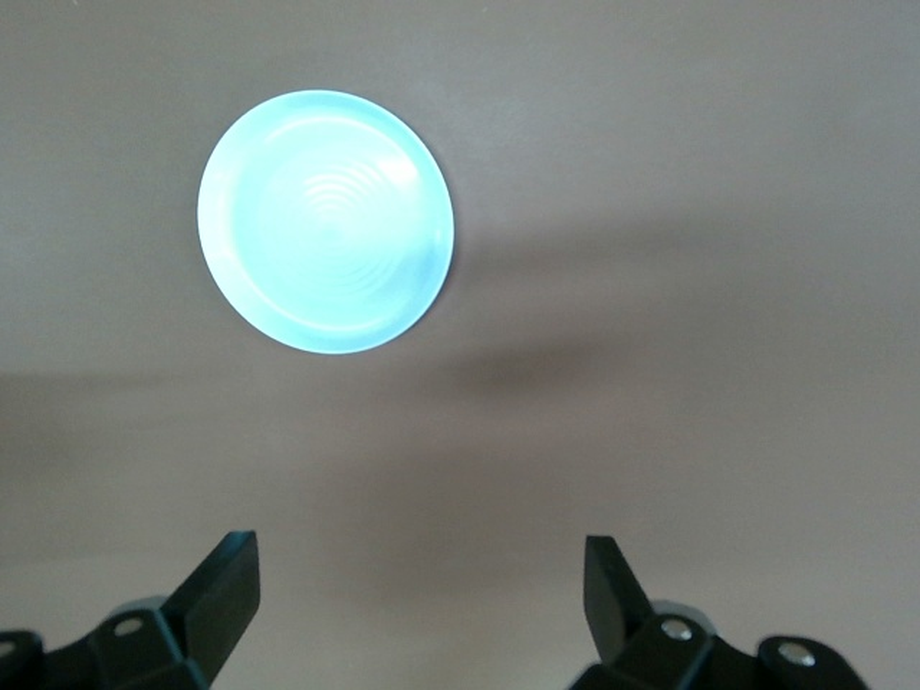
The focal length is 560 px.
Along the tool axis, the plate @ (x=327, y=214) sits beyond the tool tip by 265 mm.
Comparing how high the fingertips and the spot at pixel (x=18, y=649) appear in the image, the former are higher.
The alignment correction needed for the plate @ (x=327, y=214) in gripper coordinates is 88 mm to the left and 128 mm up.
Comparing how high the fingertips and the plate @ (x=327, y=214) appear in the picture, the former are lower.
